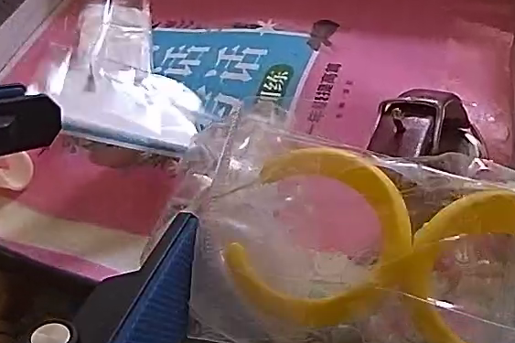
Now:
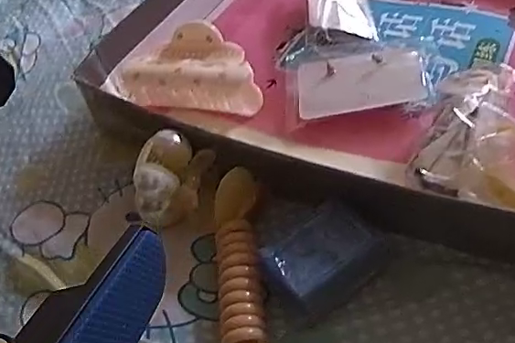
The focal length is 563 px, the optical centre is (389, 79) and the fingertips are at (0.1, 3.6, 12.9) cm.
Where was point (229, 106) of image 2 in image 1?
out of view
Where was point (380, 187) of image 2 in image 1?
[120, 278]
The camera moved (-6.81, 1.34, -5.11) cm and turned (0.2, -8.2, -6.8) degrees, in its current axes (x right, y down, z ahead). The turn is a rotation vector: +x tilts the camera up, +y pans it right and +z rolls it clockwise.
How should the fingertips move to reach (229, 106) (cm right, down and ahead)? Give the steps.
Match in image 1: out of view, so can't triangulate
Depth ≈ 27.8 cm
Right of the camera ≈ -8.2 cm
Down from the camera ≈ 1.4 cm
Offset = (right, down, depth) - fingertips = (-8.2, 1.4, 27.8) - (0.1, 3.6, 12.9) = (-8.3, -2.2, 14.9) cm
Would closing now pinch that exact spot? no
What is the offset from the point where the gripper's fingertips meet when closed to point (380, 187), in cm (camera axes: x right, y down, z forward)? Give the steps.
Match in image 1: (120, 278)
Lens distortion: too large to triangulate
Depth ≈ 20.5 cm
Right of the camera = (x - centre x) * depth / focal length = (380 - 389) * 20.5 / 563 = -0.3 cm
Down from the camera = (y - centre y) * depth / focal length = (187 - 79) * 20.5 / 563 = 3.9 cm
Offset = (right, down, depth) - fingertips = (-0.3, 3.9, 20.5) - (0.1, 3.6, 12.9) = (-0.4, 0.3, 7.6) cm
Would closing now pinch that exact spot? no
